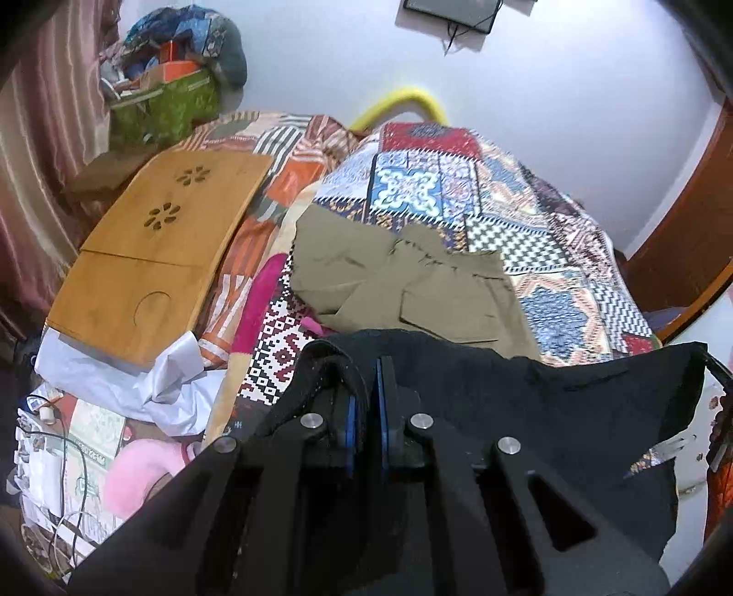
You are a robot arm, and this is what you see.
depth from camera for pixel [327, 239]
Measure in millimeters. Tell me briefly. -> Looks like 337 millimetres.
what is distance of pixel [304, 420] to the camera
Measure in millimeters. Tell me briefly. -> Pixel [304, 420] sits about 76 millimetres away.
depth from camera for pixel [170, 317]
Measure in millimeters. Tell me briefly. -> I'd say 312 millimetres.
